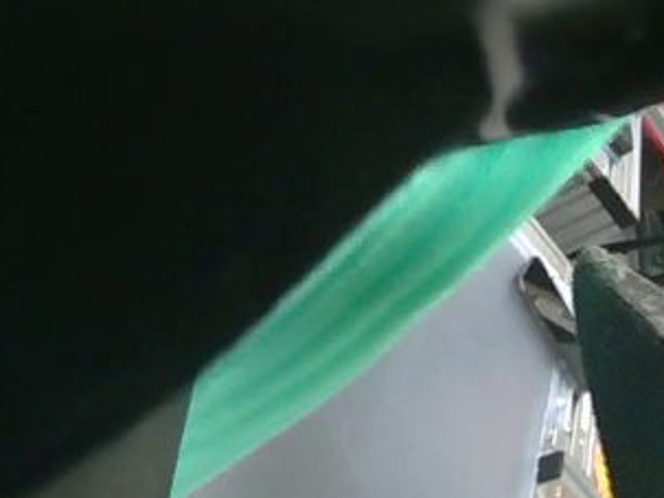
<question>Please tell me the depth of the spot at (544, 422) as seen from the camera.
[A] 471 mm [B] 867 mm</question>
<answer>[B]</answer>
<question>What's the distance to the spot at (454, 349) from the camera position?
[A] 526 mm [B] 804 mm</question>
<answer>[B]</answer>
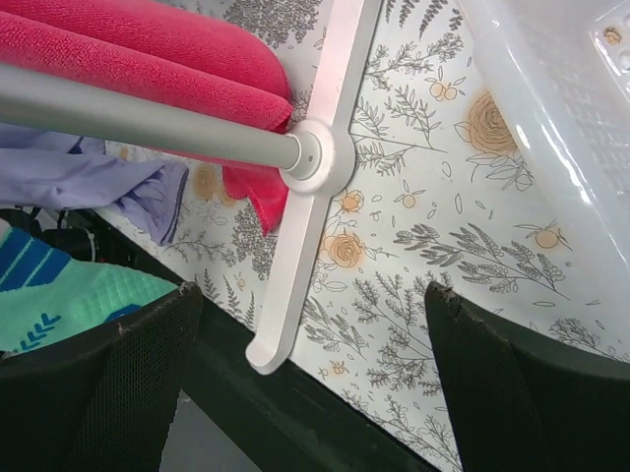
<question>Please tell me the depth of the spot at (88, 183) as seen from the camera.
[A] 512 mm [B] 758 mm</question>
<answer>[A]</answer>
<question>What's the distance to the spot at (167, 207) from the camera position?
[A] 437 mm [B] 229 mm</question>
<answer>[A]</answer>
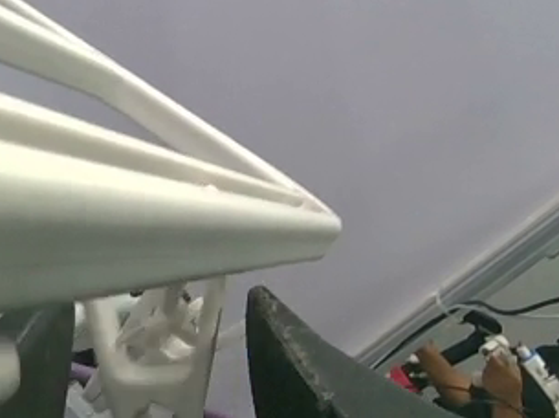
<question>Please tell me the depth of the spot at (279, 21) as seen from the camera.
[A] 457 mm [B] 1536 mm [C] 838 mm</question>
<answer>[C]</answer>
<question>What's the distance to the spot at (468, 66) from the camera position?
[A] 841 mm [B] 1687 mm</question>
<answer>[A]</answer>
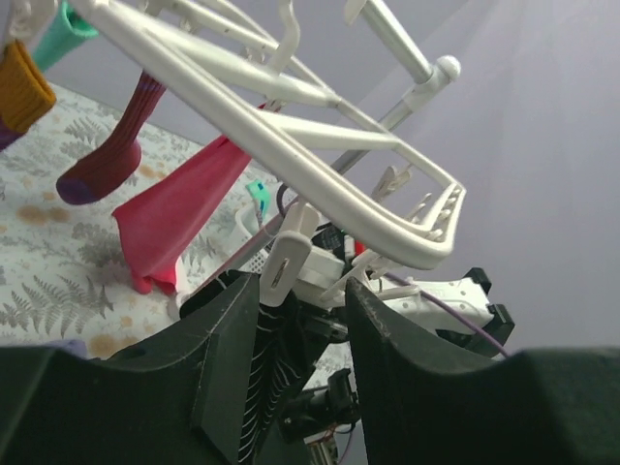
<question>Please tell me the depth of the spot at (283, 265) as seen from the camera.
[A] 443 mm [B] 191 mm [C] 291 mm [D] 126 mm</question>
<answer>[B]</answer>
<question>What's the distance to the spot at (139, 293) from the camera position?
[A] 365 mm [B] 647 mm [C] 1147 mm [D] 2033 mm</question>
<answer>[B]</answer>
